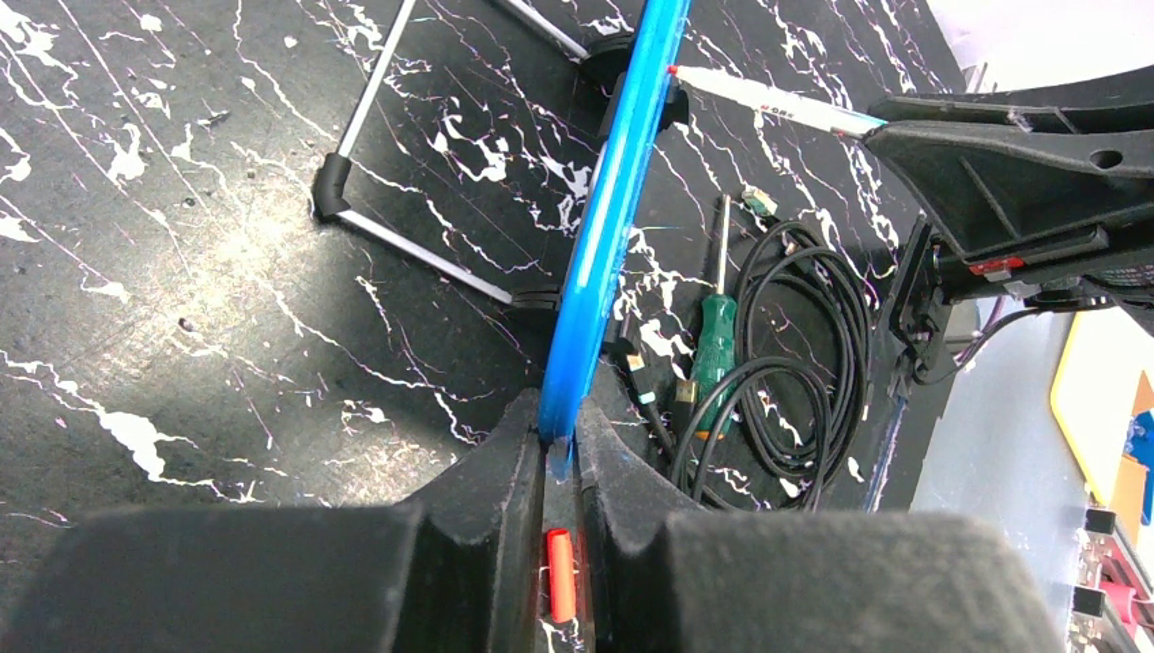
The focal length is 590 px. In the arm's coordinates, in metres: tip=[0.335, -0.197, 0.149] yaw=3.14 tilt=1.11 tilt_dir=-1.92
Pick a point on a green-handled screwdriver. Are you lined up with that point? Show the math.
Green-handled screwdriver: pixel (719, 306)
Spot straight below the gripper: (389, 404)
Error right in the picture: about 0.193 m
Error up in the picture: about 0.060 m
Picture right, in the arm's axes = (cos(yaw), sin(yaw)) = (cos(3.14), sin(3.14)) = (-1.000, 0.002)
Picture up, in the arm's axes = (-sin(yaw), cos(yaw)) = (-0.002, -1.000)
Move = error right * picture right + error up * picture up = 0.193 * (-1.000, 0.002) + 0.060 * (-0.002, -1.000) = (-0.193, -0.060) m
Target = tip + move = (0.335, -0.197) + (-0.193, -0.060) = (0.142, -0.257) m
Distance to move = sqrt((-0.193)^2 + (-0.060)^2) = 0.202 m
Lined up (within 0.02 m)? 0.202 >= 0.02, so no
